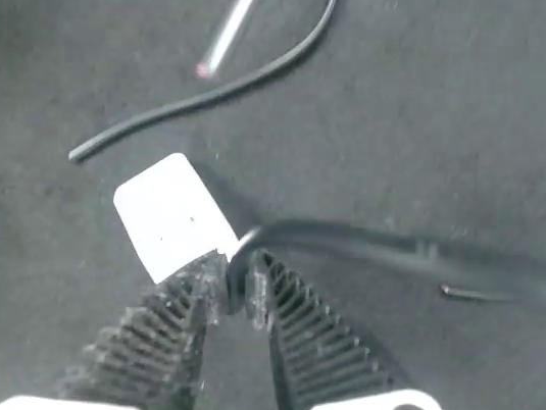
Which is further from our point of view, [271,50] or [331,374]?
[271,50]

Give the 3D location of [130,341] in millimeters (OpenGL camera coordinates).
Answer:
(-29, -28, -94)

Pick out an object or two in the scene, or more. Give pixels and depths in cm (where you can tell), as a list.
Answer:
- black cable (401, 251)
- white block (171, 214): 16.5 cm

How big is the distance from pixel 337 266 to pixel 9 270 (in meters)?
0.126

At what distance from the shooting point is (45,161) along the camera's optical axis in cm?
16.8

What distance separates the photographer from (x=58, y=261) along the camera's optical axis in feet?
0.570

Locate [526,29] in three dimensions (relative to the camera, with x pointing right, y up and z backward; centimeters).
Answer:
(10.3, 7.2, -19.2)

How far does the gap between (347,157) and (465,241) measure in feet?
0.211

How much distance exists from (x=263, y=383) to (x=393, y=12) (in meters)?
0.159

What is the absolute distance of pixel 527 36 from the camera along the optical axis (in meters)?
0.192

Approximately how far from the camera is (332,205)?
188 millimetres

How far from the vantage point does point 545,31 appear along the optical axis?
193mm

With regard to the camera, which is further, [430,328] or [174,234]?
[430,328]

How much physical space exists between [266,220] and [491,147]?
99 millimetres

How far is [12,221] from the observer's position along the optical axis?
0.169m

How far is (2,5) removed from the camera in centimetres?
15.8

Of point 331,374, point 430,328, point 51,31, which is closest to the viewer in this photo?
point 331,374

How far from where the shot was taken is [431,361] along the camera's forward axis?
20.6 cm
